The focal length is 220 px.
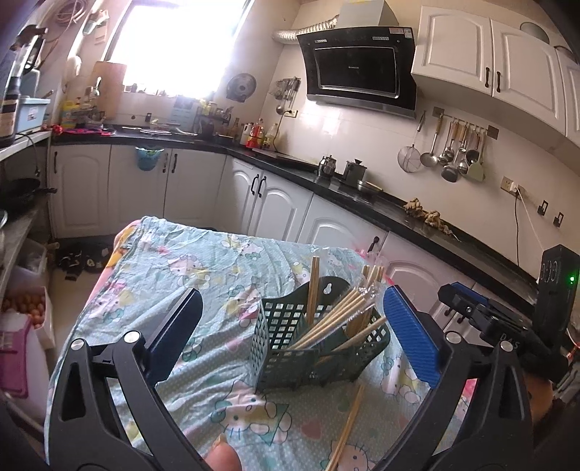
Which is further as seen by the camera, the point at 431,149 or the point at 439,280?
the point at 431,149

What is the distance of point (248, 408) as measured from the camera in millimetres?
214

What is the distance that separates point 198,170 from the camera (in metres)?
1.395

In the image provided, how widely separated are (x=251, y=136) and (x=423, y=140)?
4.344 ft

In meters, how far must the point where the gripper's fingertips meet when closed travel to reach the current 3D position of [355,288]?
0.135

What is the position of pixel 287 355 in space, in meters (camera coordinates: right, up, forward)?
(-0.002, -0.141, 0.224)

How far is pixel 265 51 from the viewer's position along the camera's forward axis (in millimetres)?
1724

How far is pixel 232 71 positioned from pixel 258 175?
4.149ft

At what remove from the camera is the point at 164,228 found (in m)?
0.540

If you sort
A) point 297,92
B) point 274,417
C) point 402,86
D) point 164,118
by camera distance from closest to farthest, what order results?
point 274,417, point 402,86, point 164,118, point 297,92

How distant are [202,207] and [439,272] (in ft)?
4.980

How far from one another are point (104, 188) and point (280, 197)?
3.509 ft

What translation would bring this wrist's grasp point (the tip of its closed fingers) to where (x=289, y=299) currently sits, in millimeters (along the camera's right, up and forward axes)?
(-1, -54, 149)

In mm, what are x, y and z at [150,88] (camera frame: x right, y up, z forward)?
(-1136, 1156, 1280)

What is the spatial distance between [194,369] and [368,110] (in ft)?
5.340

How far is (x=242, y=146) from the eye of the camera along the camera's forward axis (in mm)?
1761

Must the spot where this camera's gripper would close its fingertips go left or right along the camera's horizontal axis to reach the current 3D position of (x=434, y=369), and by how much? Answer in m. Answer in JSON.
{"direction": "right", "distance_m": 0.055}

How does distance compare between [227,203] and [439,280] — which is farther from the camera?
[227,203]

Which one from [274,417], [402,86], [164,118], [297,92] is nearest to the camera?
[274,417]

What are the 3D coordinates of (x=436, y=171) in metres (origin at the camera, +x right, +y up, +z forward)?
(0.851, 0.343, 1.057)

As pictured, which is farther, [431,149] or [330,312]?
[431,149]

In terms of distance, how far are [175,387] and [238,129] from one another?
205.8cm

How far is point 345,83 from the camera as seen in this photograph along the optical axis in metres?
1.271

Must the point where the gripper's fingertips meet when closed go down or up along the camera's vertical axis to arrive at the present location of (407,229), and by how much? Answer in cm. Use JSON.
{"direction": "up", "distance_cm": 4.0}

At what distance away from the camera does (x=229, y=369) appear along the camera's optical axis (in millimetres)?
269

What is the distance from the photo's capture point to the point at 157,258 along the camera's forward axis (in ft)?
1.445

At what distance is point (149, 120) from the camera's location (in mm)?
1369
